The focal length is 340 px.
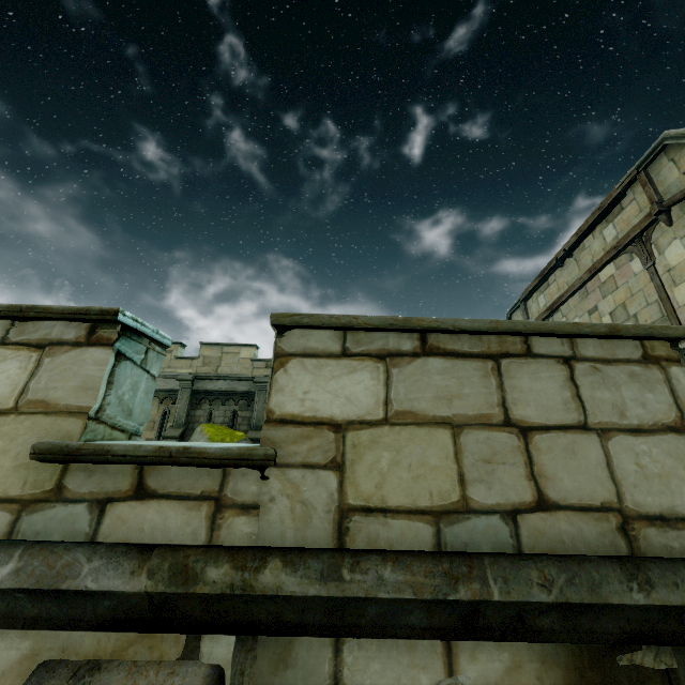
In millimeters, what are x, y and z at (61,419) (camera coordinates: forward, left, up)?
(1829, 1500, -409)

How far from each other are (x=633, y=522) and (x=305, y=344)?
1888 millimetres

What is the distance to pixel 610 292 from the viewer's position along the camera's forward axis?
479 inches

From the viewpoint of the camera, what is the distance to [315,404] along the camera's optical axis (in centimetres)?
188

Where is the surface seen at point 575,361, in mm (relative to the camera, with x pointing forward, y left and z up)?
(2041, -1387, -112)

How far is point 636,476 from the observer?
1.75m

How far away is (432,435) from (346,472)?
0.50m

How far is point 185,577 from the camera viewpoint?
1406 mm

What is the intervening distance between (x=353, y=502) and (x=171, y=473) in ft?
3.01

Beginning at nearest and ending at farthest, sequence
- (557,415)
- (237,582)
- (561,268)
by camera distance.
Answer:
(237,582) < (557,415) < (561,268)

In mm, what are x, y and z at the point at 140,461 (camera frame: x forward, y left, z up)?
(1702, 1003, -593)

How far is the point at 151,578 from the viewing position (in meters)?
1.40

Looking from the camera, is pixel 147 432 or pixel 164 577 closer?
pixel 164 577

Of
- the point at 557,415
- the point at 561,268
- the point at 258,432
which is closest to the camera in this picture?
the point at 557,415

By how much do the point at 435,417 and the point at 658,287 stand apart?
40.8ft

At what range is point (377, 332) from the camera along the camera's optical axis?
2082mm

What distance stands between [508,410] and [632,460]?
65cm

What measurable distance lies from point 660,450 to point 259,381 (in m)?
13.5

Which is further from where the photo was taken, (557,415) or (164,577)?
(557,415)

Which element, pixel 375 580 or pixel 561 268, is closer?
pixel 375 580

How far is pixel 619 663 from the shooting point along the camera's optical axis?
1.44 m

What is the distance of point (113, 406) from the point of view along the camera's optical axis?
205cm

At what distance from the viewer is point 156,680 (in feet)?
4.40
